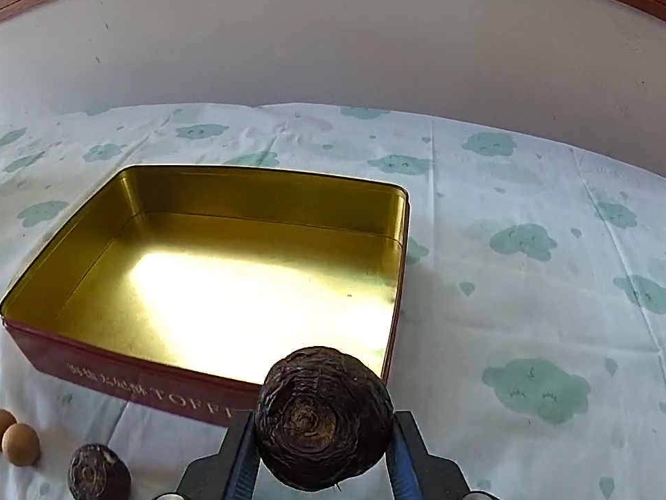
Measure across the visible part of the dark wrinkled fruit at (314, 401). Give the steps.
True span ≈ 3.7 cm
Edge pixels: (294, 352), (346, 479)
Span in pixels = √((346 − 294)² + (479 − 352)²) = 137 px
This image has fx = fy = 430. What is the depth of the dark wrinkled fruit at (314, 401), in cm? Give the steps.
Distance = focal length × true span ÷ span in pixels = 430 × 3.7 ÷ 137 = 11.6 cm
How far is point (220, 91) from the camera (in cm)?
63.1
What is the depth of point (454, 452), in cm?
20.8
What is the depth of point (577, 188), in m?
0.389
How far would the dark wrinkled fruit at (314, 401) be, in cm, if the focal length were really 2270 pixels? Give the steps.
Distance = focal length × true span ÷ span in pixels = 2270 × 3.7 ÷ 137 = 61.3 cm
